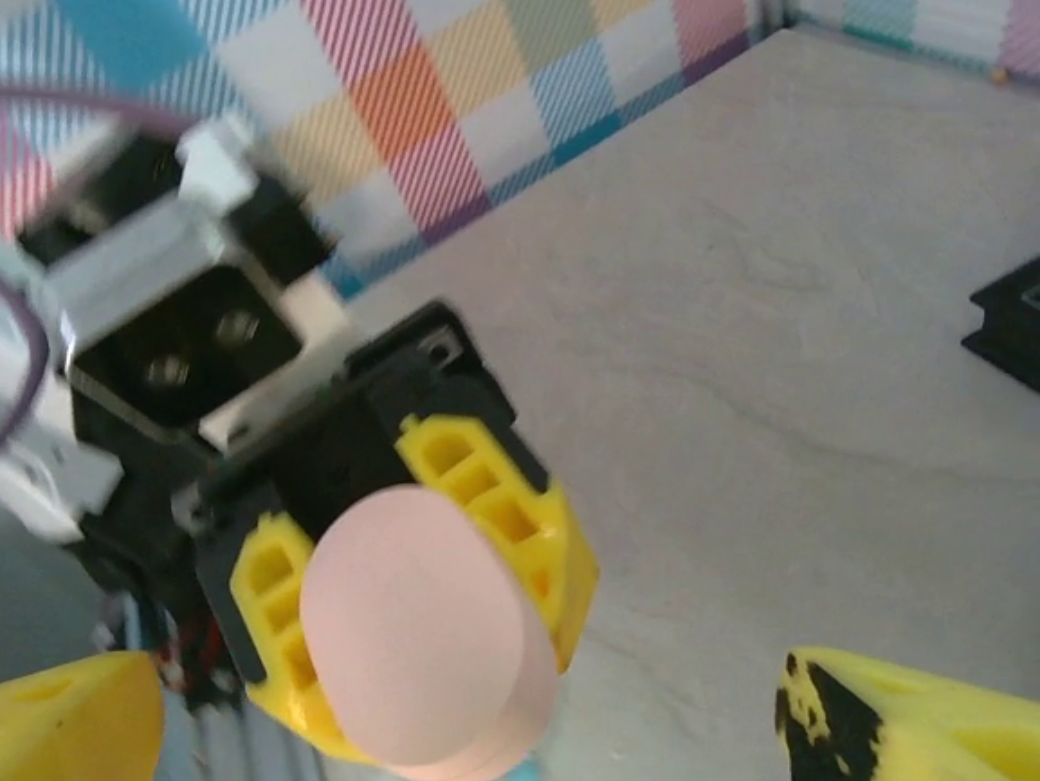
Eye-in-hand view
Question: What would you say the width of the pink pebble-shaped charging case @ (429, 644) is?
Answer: 4.1 cm

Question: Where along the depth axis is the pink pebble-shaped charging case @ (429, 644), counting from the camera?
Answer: 12.5 cm

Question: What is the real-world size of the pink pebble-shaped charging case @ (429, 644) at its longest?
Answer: 5.8 cm

